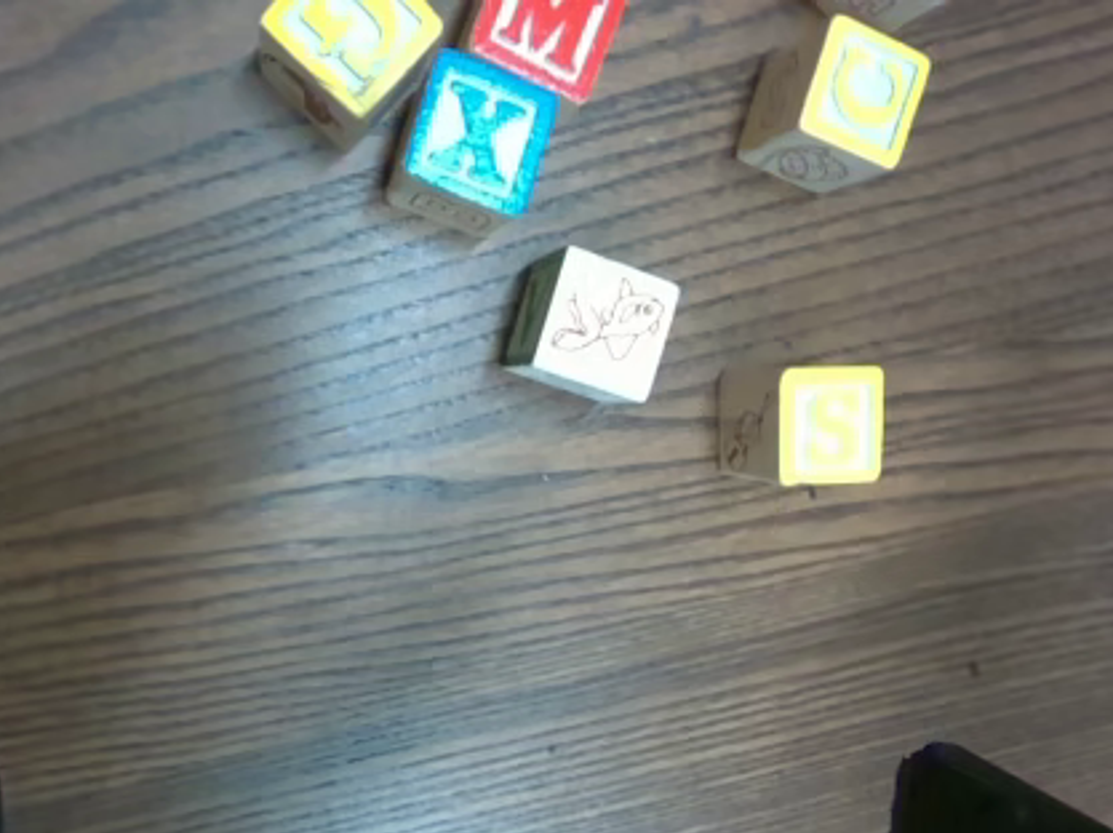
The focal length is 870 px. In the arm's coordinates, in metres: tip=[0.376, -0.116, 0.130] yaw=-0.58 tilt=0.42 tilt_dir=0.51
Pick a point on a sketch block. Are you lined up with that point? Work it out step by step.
Sketch block: pixel (596, 311)
Going straight down, the gripper lands at: (328, 563)
Offset right in the image: about 0.060 m
Offset up in the image: about 0.065 m
Image right, in the arm's axes = (cos(yaw), sin(yaw)) = (cos(-0.58), sin(-0.58)) = (0.836, -0.548)
Image up, in the arm's axes = (-sin(yaw), cos(yaw)) = (0.548, 0.836)
Move = offset right * image right + offset up * image up = 0.060 * (0.836, -0.548) + 0.065 * (0.548, 0.836) = (0.086, 0.021) m
Goal = tip + move = (0.376, -0.116) + (0.086, 0.021) = (0.462, -0.095) m
Distance to move = sqrt(0.086^2 + 0.021^2) = 0.089 m
Lined up (within 0.02 m)? 0.089 >= 0.02, so no
